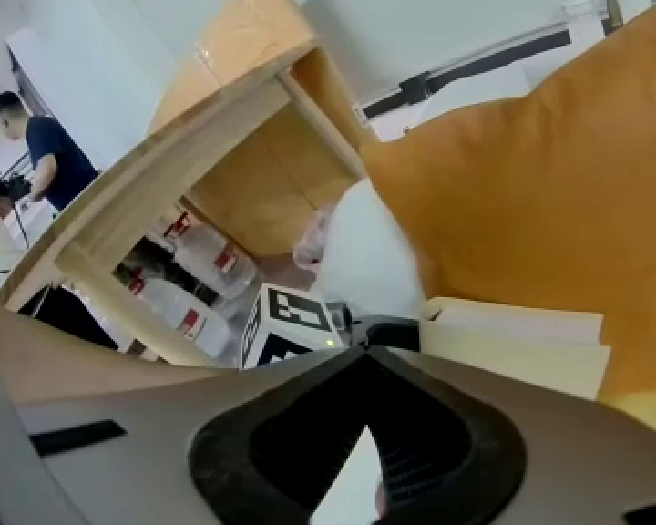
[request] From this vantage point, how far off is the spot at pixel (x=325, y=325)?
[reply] approx. 0.220 m
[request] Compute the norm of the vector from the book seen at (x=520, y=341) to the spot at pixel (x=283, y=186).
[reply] approx. 0.978 m
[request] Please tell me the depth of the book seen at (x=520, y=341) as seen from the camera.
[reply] approx. 0.186 m
